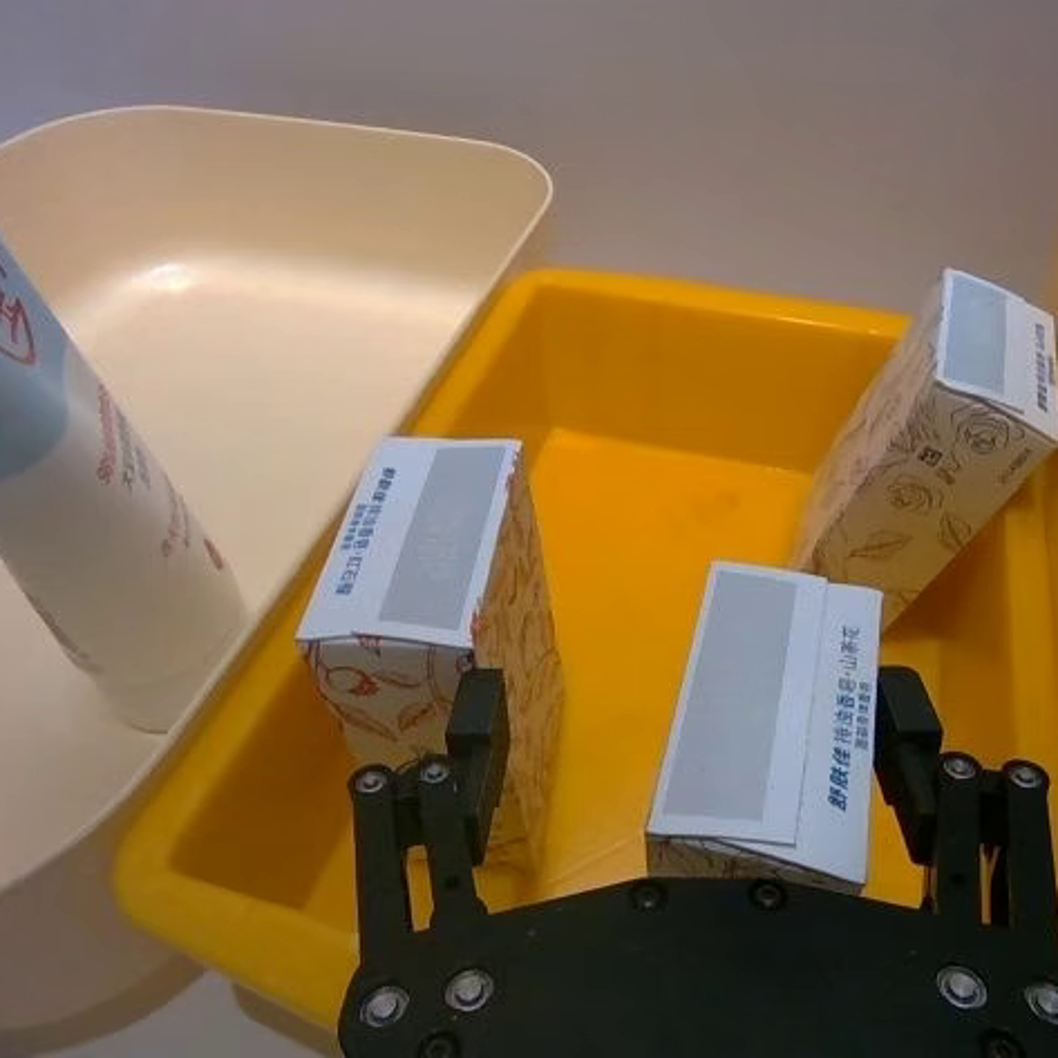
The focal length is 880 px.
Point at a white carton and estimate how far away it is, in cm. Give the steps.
Pixel: (763, 783)
Opposite edges: (675, 716), (874, 735)
Size in the image = √((874 - 675)² + (735 - 716)²) = 200 px
Physical size ≈ 3.5 cm
Depth = focal length × physical size / size in the image = 880 × 3.5 / 200 = 15.4 cm
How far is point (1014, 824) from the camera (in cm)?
14.0
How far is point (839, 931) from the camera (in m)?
0.11
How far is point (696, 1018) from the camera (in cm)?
10.1
